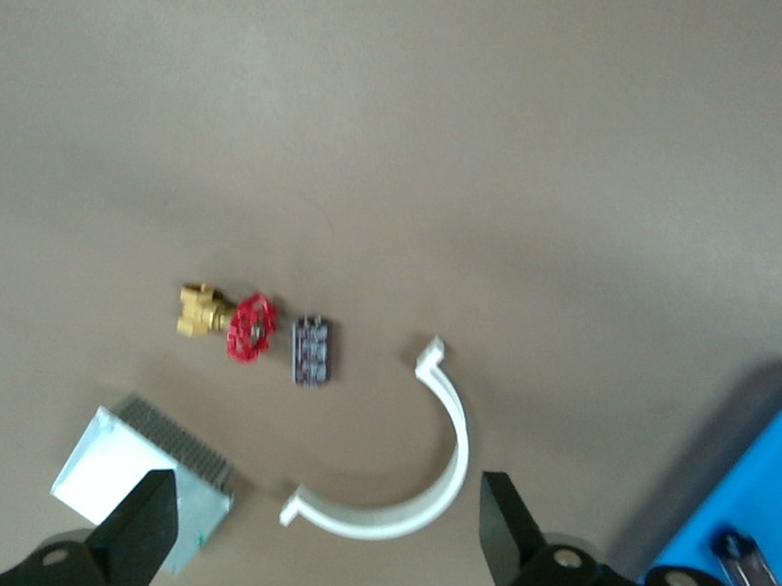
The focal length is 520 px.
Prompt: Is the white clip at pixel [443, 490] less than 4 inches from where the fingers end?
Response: no

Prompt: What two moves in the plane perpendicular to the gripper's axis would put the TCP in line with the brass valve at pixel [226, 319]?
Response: The alignment correction needed for the brass valve at pixel [226, 319] in the end effector's frame is 3.5 inches to the left and 1.3 inches up.

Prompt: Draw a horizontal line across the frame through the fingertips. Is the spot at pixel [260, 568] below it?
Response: Yes.

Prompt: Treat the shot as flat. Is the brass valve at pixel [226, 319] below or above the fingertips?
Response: The brass valve at pixel [226, 319] appears above the fingertips in the shot.

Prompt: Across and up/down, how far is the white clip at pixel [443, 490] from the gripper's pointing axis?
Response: The alignment correction needed for the white clip at pixel [443, 490] in the end effector's frame is 2.9 inches to the right and 4.0 inches down.

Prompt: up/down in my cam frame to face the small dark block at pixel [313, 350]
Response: It has to go up to point at the small dark block at pixel [313, 350].

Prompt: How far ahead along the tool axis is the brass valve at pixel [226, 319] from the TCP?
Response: The brass valve at pixel [226, 319]: 8.6 inches.

